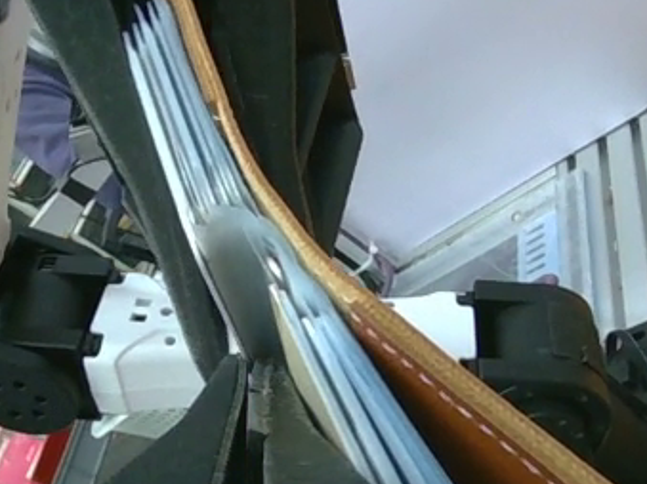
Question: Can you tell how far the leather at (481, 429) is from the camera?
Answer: ~11.0 centimeters

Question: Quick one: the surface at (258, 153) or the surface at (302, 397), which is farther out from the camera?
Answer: the surface at (258, 153)

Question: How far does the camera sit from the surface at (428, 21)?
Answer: ~63.8 centimeters

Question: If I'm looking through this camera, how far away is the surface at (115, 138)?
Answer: ~16.7 centimeters

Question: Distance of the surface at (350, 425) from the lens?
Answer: ~11.2 centimeters

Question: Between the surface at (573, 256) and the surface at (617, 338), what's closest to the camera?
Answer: the surface at (617, 338)

